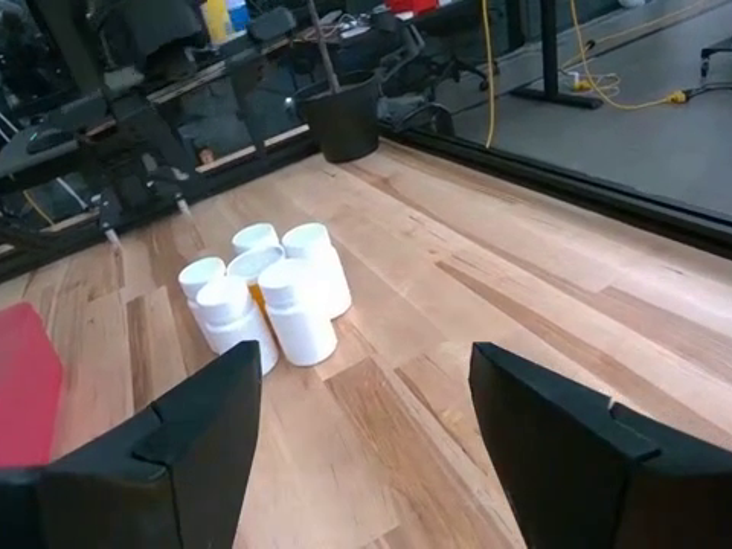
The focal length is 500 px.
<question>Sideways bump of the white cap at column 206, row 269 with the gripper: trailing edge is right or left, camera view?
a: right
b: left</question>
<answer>a</answer>
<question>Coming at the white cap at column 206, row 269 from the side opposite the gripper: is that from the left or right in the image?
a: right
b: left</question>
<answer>b</answer>
